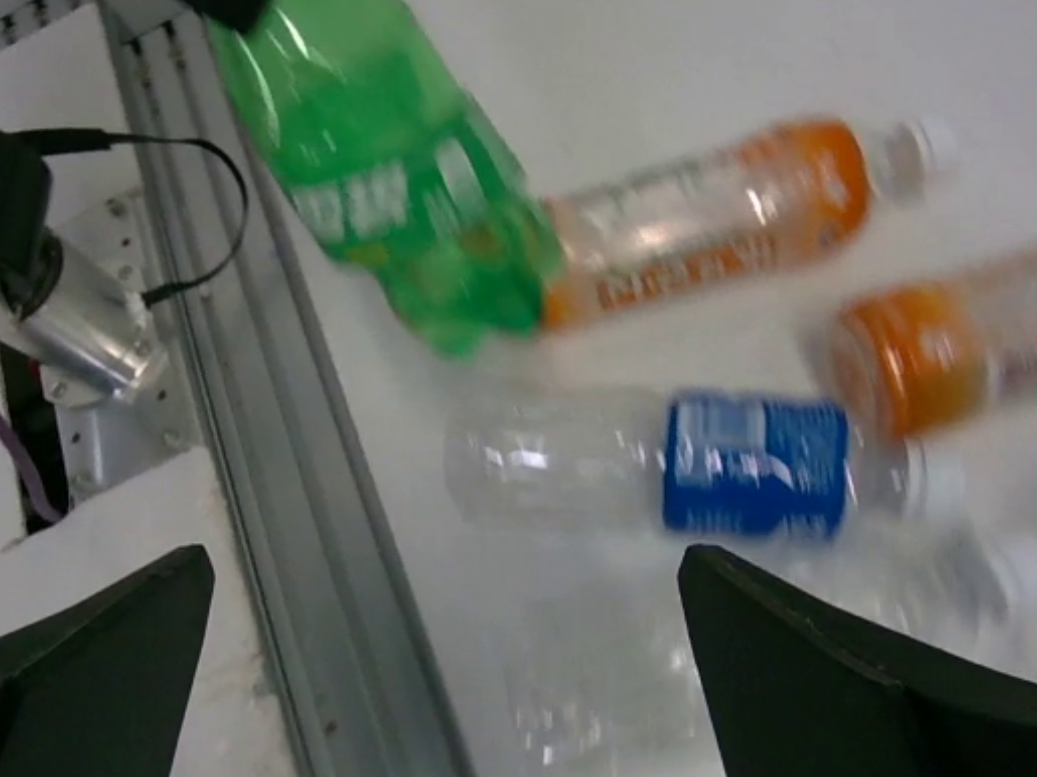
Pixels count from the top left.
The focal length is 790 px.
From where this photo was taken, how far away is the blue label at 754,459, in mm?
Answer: 310
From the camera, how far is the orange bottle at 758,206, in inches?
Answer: 13.7
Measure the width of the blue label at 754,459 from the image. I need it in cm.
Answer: 6.7
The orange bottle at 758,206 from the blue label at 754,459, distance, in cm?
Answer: 11.9
